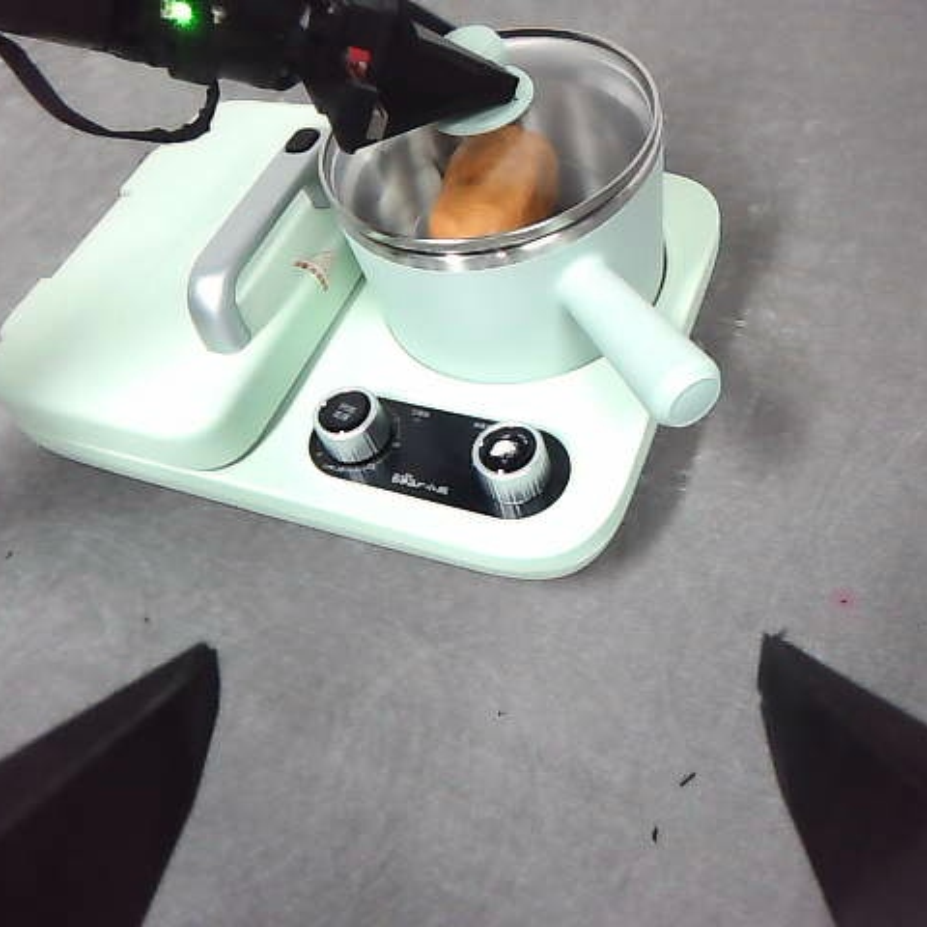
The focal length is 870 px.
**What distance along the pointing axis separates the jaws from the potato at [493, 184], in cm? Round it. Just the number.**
31

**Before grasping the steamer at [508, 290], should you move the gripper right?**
yes

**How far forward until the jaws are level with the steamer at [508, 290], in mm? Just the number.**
273

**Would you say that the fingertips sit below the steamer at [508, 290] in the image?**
yes

